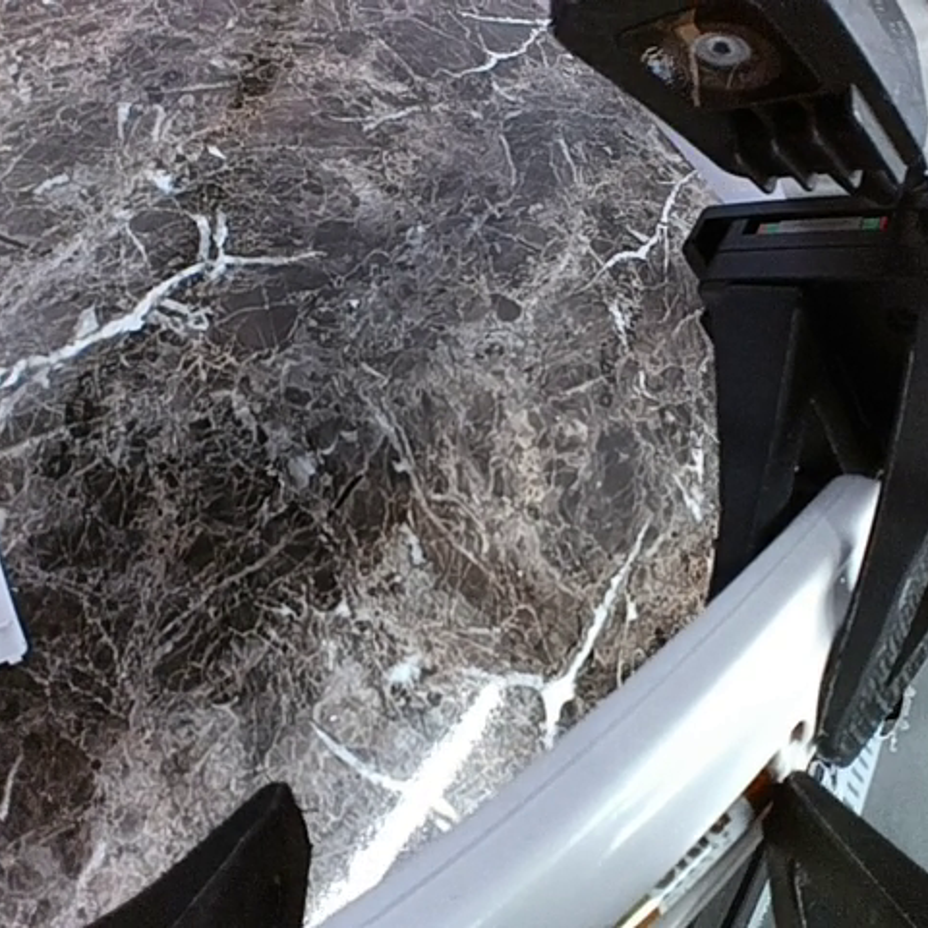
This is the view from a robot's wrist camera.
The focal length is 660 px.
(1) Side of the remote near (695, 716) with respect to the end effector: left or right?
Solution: Right
